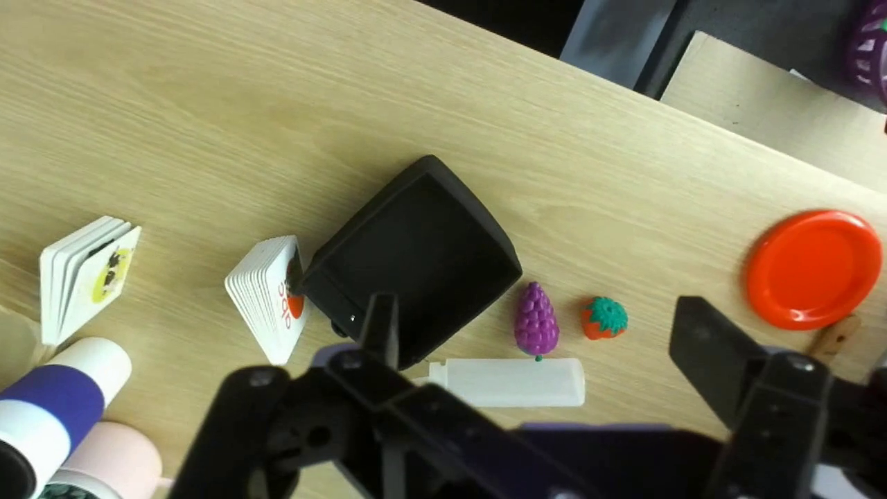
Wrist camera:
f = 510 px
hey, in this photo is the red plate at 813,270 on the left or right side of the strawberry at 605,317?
right
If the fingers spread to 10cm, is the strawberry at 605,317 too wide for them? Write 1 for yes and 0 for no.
0
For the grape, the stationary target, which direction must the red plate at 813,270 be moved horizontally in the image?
left
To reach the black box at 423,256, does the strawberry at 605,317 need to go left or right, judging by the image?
left
